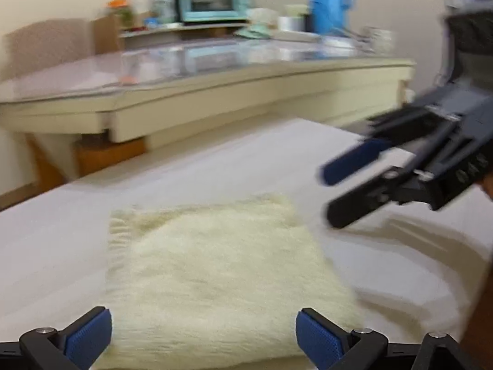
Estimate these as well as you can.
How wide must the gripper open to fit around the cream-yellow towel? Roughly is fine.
14 cm.

